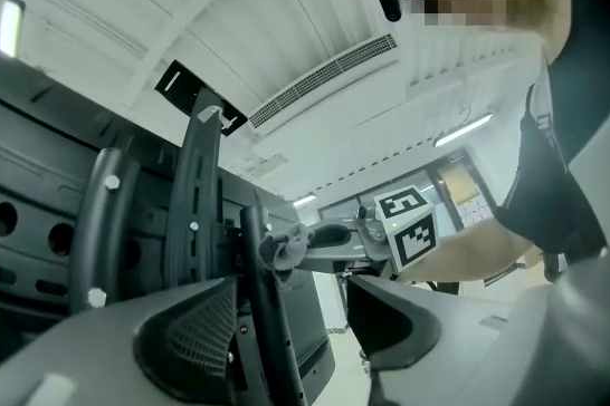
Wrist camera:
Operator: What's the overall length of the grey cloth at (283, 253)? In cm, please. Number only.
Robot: 7.1
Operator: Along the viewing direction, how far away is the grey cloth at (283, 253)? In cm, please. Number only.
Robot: 19.7
